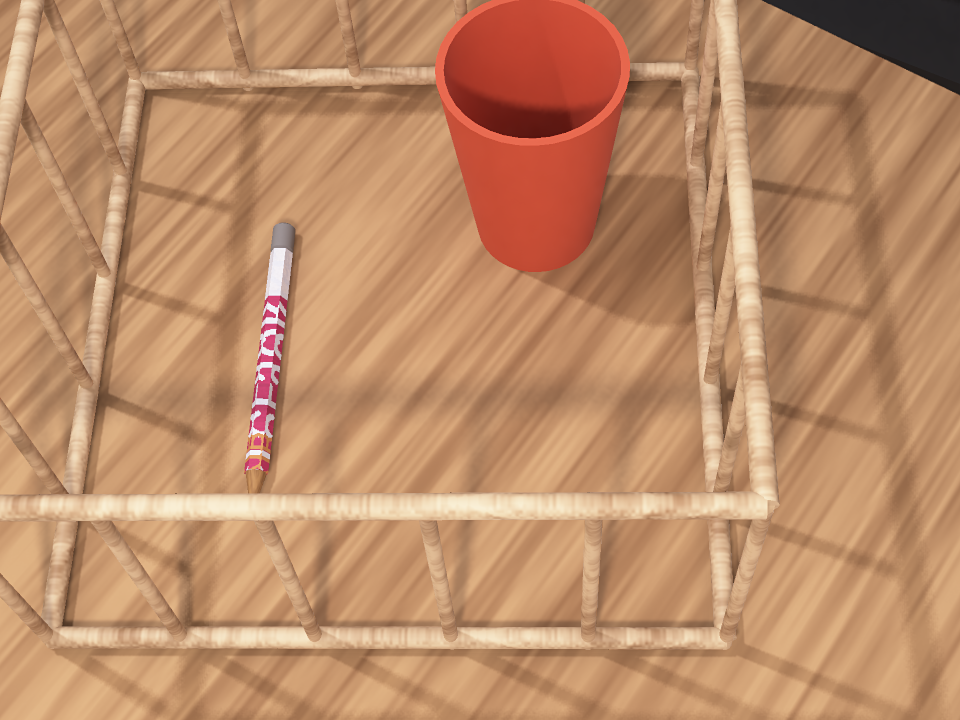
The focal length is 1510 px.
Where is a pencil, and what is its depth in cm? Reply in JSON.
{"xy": [269, 357], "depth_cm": 56.5}
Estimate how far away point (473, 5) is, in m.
0.65
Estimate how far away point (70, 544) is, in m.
0.53
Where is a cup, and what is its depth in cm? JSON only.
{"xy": [533, 95], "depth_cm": 56.8}
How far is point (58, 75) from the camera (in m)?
0.65
